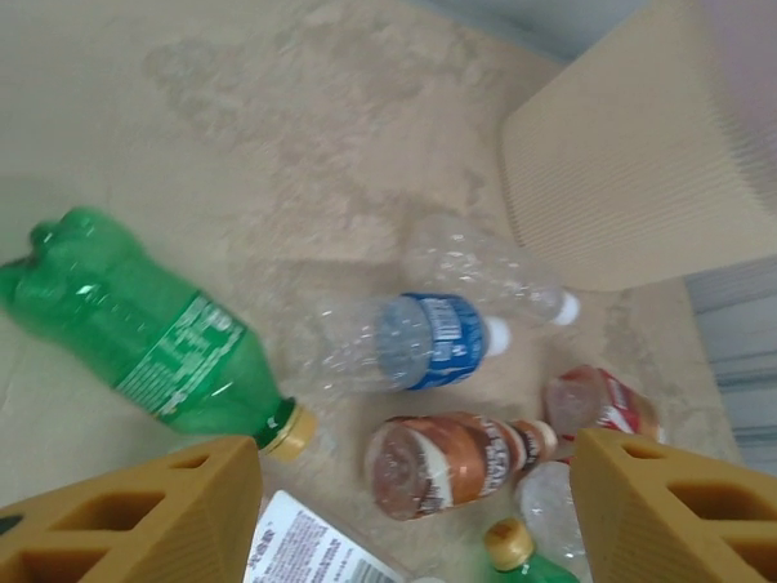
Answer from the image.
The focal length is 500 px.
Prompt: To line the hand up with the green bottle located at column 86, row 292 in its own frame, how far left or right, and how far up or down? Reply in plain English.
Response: To line the gripper up with the green bottle located at column 86, row 292 in its own frame, it should move 0.141 m to the left and 0.032 m down.

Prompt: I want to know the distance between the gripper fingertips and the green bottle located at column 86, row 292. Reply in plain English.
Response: Measured at the fingertips, my distance to the green bottle located at column 86, row 292 is 0.188 m.

